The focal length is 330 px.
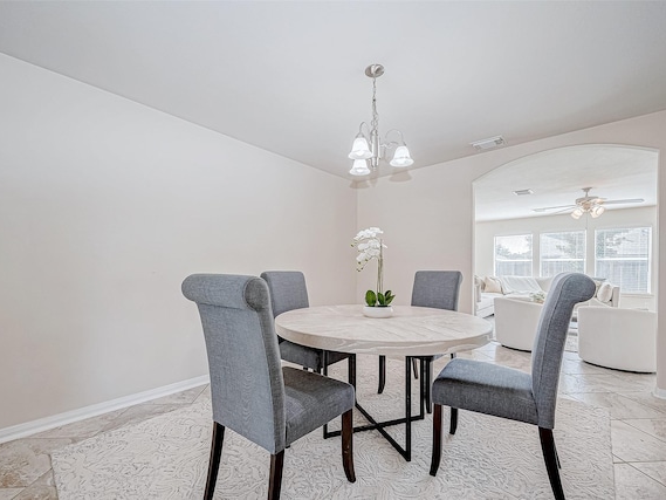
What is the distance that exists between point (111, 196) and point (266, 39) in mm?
1557

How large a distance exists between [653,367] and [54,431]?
4912 mm

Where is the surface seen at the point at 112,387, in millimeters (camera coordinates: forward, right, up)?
(2299, -1592, -989)

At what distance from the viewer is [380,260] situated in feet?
6.92

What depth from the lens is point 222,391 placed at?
4.41ft

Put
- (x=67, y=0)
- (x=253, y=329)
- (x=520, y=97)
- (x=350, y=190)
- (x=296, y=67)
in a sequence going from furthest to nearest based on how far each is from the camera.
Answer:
(x=350, y=190) > (x=520, y=97) > (x=296, y=67) > (x=67, y=0) > (x=253, y=329)

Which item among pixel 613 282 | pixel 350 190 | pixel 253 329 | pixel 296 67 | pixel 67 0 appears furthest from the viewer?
pixel 613 282

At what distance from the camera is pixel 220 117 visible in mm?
2739

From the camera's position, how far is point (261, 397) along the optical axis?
1.19 m

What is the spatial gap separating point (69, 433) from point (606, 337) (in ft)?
15.1

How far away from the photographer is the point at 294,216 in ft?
12.7

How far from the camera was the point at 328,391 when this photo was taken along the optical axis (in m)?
1.45

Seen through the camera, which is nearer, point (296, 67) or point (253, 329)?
point (253, 329)

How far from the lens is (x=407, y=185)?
4.41m

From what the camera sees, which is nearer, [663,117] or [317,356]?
[317,356]

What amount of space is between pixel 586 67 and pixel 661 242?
5.53ft

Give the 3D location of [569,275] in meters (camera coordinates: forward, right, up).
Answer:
(1.45, 1.02, -0.11)

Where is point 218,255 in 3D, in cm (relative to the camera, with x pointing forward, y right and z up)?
(302, -108, -6)

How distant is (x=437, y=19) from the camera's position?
1656 mm

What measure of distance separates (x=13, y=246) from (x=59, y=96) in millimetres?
1006

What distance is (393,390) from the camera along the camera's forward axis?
2.69 meters

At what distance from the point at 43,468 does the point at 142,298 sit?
1140mm
